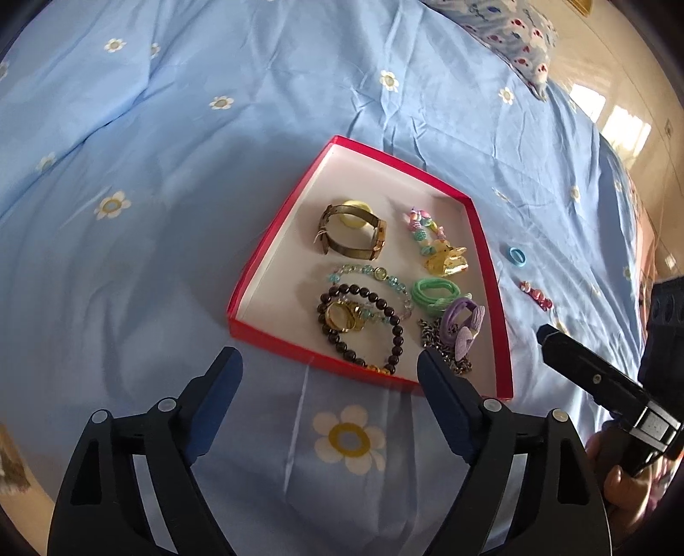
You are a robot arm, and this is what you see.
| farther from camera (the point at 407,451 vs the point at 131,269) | the point at 131,269 |
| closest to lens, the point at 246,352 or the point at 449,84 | the point at 246,352 |
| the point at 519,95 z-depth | 40 centimeters |
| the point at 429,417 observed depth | 15 centimeters |
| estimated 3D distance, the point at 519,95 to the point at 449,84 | 22 centimeters |
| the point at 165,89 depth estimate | 37 centimeters |
